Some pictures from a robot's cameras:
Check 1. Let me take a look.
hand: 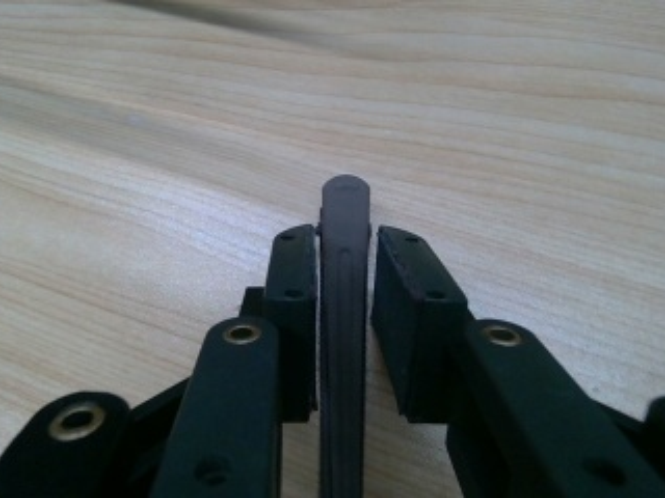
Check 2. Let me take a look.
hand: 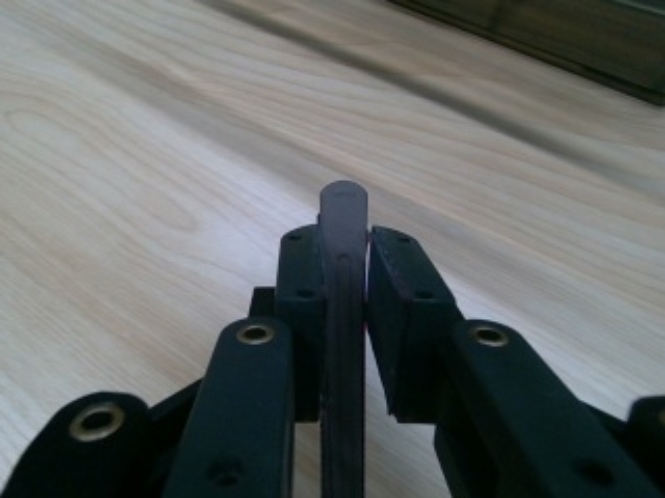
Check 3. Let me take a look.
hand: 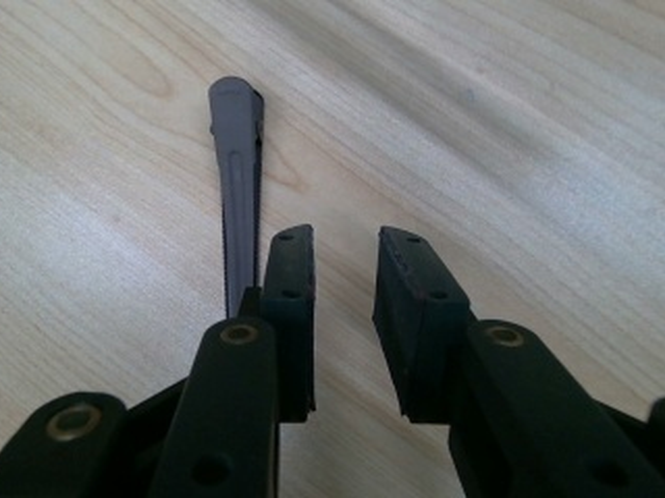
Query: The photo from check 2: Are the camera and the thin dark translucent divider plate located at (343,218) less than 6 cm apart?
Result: no
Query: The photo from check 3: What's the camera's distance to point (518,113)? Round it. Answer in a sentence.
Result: Relative to the camera, point (518,113) sits at a depth of 13 cm.
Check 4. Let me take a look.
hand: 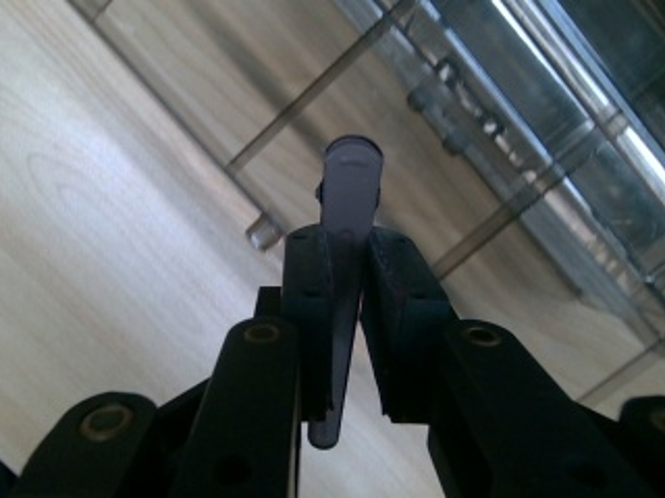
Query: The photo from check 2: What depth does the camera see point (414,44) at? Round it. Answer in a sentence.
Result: Point (414,44) is at a depth of 21 cm.
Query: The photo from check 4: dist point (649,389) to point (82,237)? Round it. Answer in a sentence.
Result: A straight line from point (649,389) to point (82,237) would be 30 cm long.
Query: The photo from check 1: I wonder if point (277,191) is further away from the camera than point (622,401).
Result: yes
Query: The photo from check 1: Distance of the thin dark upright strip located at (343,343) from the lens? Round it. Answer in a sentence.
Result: From the lens, the thin dark upright strip located at (343,343) is about 9 cm away.
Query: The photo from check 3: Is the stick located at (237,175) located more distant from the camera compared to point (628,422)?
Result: yes
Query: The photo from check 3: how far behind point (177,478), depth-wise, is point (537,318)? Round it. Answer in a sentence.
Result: From the viewpoint, point (537,318) is farther than point (177,478) by approximately 8 cm.
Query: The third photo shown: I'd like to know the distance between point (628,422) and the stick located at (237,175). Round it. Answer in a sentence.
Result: In the real scene, point (628,422) and the stick located at (237,175) are separated by 10 cm, point to point.
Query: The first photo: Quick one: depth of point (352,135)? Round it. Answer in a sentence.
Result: The depth of point (352,135) is 14 cm.
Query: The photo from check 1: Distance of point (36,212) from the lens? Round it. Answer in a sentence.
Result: The scene depth at point (36,212) is 13 cm.
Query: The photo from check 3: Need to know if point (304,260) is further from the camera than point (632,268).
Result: no
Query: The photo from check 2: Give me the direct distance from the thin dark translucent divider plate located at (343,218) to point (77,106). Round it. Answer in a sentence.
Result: As the crow flies, the thin dark translucent divider plate located at (343,218) to point (77,106) is 15 cm.
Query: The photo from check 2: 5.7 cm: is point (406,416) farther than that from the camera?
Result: yes
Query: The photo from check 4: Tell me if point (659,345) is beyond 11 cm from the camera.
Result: yes
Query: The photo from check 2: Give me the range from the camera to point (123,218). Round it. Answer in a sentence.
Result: The distance between the camera and point (123,218) comes out to 15 cm.
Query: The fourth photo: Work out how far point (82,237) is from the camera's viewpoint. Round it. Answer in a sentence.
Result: Measured from the camera, point (82,237) is 23 cm away.
